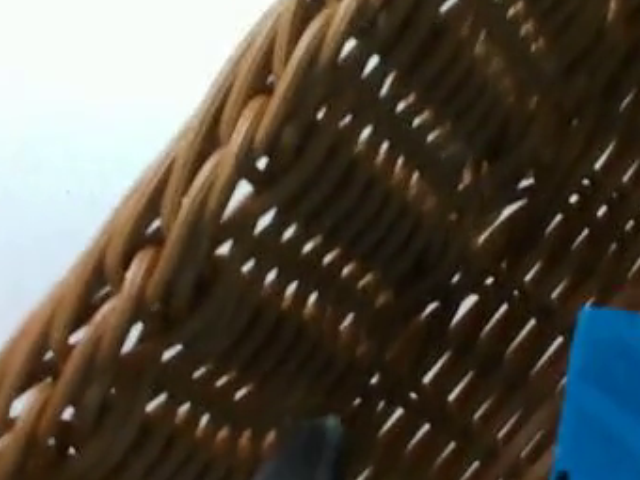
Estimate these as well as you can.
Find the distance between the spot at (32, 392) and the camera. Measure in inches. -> 6.8 inches, roughly.
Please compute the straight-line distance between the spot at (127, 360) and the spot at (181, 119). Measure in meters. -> Estimated: 0.177 meters.
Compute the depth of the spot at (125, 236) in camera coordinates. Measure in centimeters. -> Close to 17.2 centimeters.
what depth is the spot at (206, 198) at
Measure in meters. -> Somewhere near 0.171 meters.
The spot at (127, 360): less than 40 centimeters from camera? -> yes
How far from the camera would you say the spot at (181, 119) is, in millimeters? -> The camera is 346 millimeters from the spot at (181, 119).
